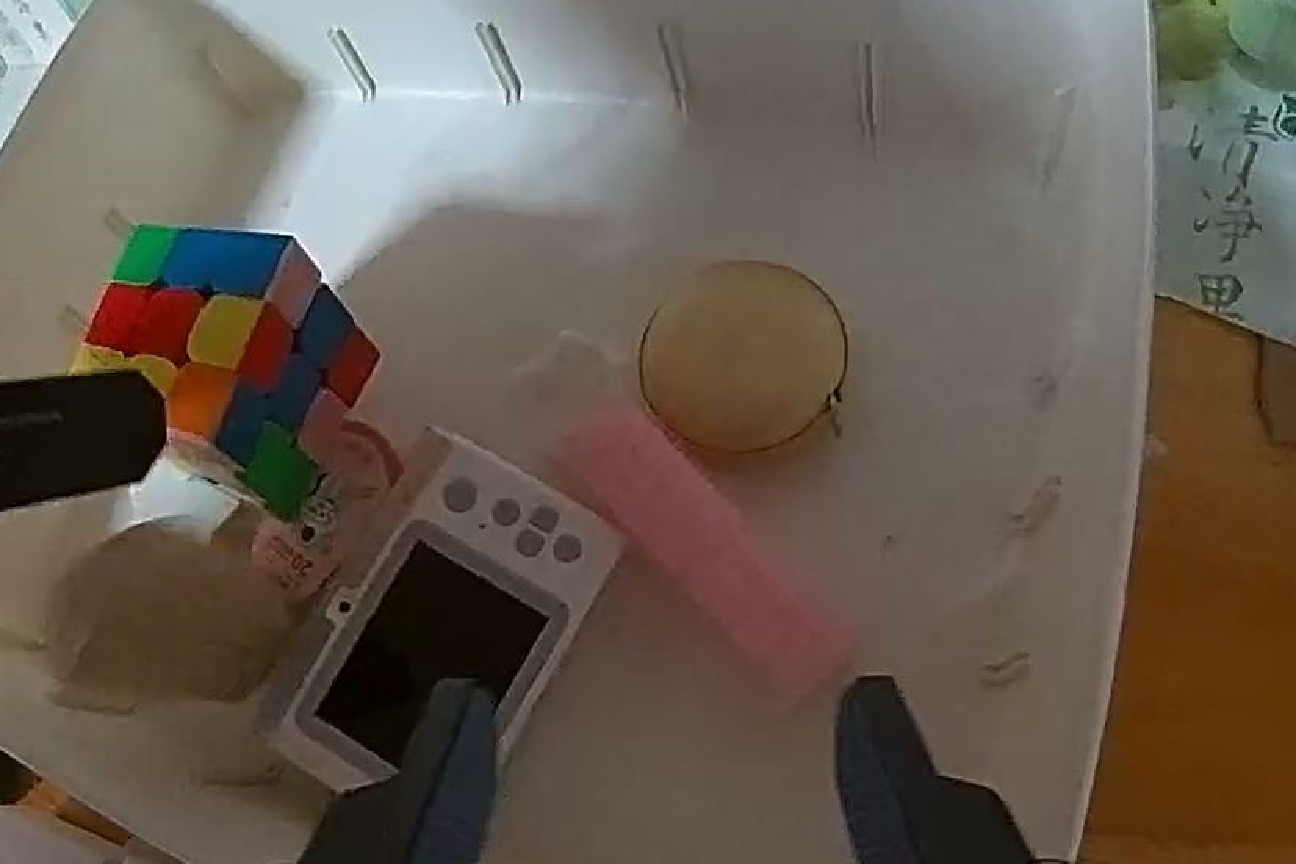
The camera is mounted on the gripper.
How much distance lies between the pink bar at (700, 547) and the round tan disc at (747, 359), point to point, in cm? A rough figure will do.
about 5 centimeters
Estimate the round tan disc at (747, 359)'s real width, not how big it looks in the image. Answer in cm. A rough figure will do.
about 5 centimeters
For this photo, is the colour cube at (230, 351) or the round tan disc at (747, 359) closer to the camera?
the colour cube
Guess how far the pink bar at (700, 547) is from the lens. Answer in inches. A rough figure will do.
about 9 inches
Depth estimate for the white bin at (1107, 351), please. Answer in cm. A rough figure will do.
about 16 centimeters
